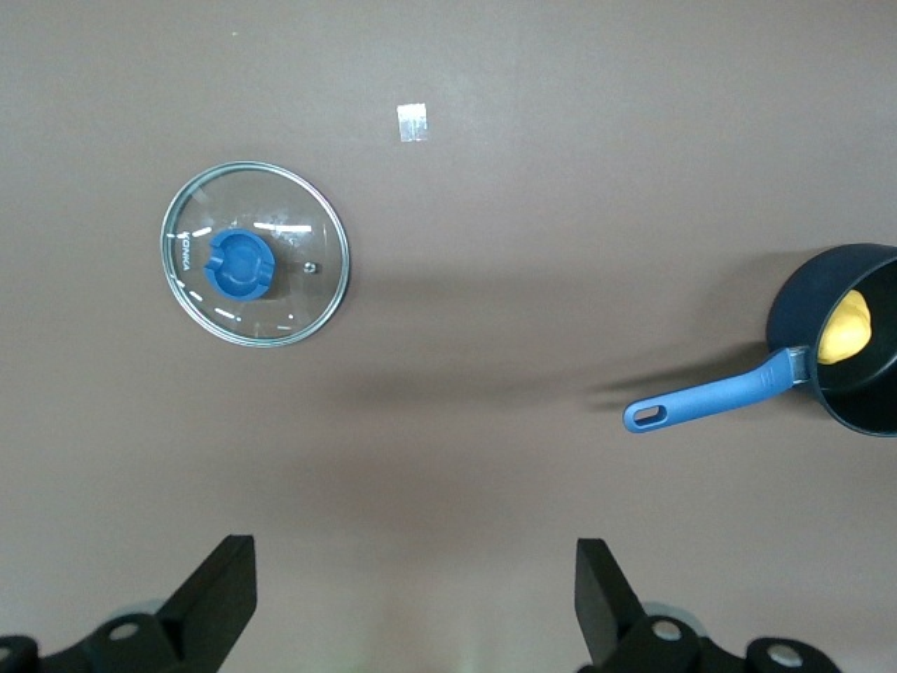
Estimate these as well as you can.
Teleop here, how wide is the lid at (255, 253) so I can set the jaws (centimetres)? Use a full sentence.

Side to side, the width of the lid at (255, 253) is about 16.8 centimetres.

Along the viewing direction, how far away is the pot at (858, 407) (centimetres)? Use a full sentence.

The z-distance from the camera to the pot at (858, 407) is 52.9 centimetres.

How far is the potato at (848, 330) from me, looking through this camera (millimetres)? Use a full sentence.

The camera is separated from the potato at (848, 330) by 499 millimetres.

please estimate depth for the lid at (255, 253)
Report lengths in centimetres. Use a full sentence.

The estimated depth of the lid at (255, 253) from the camera is 45.1 centimetres.

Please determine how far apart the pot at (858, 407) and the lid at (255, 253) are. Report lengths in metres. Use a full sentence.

The segment joining the pot at (858, 407) and the lid at (255, 253) has a length of 0.585 metres.

